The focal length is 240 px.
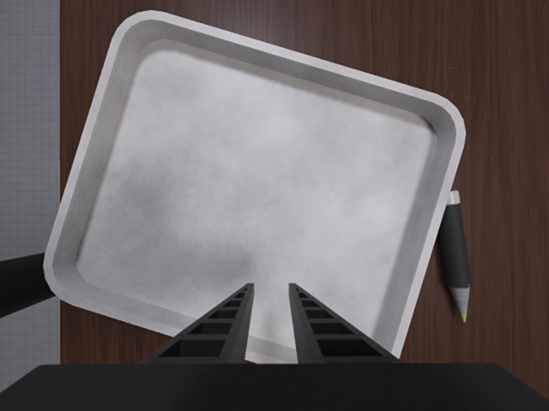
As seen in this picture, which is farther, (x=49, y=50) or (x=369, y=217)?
(x=49, y=50)

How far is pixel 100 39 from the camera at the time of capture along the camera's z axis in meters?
0.230

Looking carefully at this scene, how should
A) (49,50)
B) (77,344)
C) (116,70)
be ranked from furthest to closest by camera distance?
(49,50)
(77,344)
(116,70)

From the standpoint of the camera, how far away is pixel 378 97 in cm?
21.6

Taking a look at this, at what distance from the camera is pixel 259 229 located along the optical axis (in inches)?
8.84

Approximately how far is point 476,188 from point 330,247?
14.9cm

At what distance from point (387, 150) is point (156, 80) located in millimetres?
227

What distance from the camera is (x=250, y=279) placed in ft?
0.736

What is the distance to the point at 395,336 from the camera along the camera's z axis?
201mm

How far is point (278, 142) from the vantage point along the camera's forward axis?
22.5 cm

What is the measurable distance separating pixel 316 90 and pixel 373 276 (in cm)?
18.2

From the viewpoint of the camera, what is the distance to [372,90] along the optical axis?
209 millimetres

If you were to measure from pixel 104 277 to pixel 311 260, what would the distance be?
0.196 meters

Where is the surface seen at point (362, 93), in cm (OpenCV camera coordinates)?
(8.0, -10.2, 21.9)

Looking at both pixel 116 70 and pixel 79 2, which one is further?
pixel 79 2

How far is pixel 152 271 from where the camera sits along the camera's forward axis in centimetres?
22.5

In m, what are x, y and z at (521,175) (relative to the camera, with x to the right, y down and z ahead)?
(0.233, -0.028, 0.226)
